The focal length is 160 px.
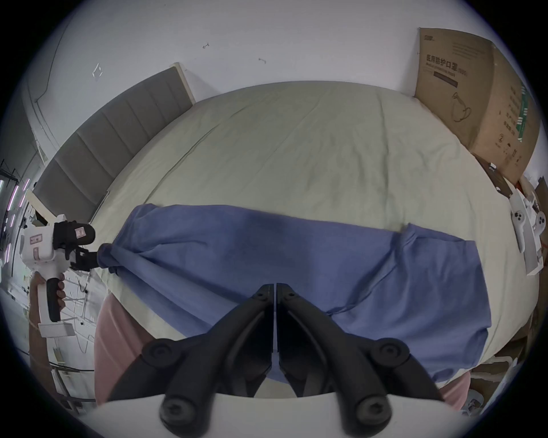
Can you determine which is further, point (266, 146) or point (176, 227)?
point (266, 146)

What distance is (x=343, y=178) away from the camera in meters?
0.240

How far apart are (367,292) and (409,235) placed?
0.088 meters

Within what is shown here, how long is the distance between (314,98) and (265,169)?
428 mm

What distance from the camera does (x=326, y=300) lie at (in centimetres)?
14.7

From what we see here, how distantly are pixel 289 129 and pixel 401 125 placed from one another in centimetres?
32.8

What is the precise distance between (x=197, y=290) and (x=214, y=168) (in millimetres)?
249

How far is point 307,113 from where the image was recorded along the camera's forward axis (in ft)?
1.292

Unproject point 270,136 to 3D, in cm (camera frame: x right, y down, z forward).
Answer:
(-0.8, -19.3, 34.6)

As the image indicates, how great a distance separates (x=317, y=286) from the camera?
6.16 inches

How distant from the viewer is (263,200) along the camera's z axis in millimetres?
243

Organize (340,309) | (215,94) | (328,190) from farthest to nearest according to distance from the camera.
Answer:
(215,94) → (328,190) → (340,309)

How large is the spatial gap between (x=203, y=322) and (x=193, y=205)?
0.626ft

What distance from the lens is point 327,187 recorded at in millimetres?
235

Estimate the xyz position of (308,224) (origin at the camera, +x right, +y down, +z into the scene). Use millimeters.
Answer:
(43, 7, 200)

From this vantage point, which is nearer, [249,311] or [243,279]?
[249,311]

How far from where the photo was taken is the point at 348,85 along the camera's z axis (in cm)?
57.2

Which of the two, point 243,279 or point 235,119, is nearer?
point 243,279

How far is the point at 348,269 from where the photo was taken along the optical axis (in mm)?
159

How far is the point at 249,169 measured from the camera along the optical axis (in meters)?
0.290

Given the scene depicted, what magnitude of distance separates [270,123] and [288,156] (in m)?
0.172

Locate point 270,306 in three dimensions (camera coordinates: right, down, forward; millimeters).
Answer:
(-2, 49, 83)

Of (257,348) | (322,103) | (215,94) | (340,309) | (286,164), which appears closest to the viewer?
(257,348)
